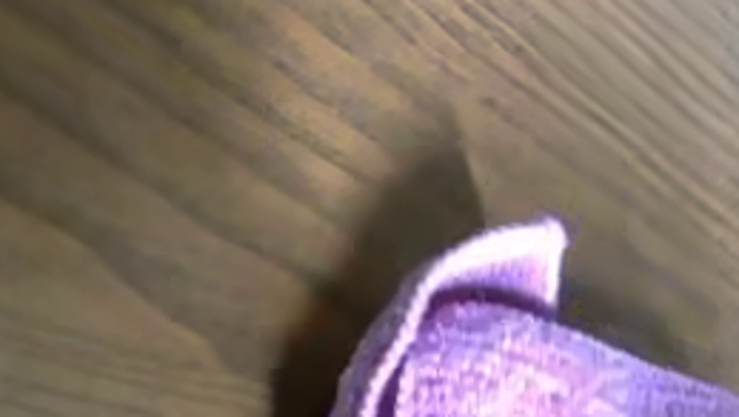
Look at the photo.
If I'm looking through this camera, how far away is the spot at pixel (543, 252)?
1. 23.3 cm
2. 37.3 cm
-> 1. 23.3 cm
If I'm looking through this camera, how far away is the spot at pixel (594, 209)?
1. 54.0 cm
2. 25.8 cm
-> 2. 25.8 cm
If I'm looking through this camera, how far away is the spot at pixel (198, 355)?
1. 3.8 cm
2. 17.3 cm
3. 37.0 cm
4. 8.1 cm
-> 2. 17.3 cm
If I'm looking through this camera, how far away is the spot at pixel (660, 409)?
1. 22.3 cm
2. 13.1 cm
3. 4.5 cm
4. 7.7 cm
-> 1. 22.3 cm
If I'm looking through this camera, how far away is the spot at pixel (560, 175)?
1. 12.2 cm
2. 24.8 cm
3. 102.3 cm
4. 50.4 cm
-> 2. 24.8 cm
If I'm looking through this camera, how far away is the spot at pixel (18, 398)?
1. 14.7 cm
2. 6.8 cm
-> 1. 14.7 cm
